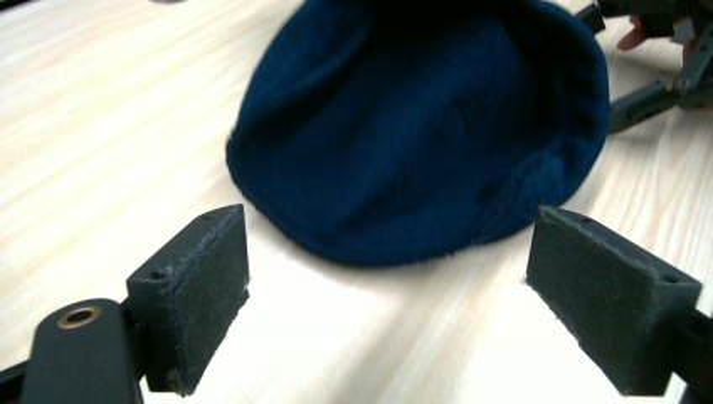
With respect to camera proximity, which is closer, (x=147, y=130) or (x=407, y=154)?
(x=407, y=154)

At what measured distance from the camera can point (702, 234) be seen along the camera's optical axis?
20.5cm

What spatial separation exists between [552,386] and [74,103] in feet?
1.11

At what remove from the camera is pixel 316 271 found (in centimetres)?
18.5

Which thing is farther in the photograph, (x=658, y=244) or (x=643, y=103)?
(x=643, y=103)

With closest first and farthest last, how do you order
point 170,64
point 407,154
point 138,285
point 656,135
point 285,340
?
point 138,285, point 285,340, point 407,154, point 656,135, point 170,64

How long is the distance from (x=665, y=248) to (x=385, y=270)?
15.5 centimetres

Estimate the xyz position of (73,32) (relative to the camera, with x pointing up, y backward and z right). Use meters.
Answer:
(0.147, -0.313, -0.245)

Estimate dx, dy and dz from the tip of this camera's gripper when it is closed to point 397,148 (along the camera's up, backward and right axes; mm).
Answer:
(35, -75, 12)

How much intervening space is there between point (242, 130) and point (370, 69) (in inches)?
2.94

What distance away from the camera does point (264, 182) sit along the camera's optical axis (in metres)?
0.20

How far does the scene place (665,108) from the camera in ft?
0.74

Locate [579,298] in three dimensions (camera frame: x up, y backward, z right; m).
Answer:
(-0.021, -0.079, 0.049)

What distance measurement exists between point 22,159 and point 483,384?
291 mm

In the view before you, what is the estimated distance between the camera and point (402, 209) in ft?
0.65

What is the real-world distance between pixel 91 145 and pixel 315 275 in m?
0.17

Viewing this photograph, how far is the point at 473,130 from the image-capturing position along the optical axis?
0.20 meters

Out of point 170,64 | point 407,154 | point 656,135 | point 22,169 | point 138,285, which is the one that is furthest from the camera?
point 170,64

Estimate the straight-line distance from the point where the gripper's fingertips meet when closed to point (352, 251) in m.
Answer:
0.07

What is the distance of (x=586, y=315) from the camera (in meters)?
0.08

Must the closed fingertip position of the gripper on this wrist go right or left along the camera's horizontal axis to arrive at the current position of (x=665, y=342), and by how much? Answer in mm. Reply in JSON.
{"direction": "right", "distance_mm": 46}

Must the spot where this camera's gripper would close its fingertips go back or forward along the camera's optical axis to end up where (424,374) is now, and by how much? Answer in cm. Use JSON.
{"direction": "forward", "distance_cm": 4.5}

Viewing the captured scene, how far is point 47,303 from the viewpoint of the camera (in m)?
0.17

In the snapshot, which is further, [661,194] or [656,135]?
[656,135]

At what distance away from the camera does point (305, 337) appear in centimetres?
16.6

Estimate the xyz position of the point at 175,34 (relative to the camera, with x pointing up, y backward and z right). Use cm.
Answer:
(14.6, -31.6, -15.8)

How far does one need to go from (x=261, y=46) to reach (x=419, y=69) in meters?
0.17
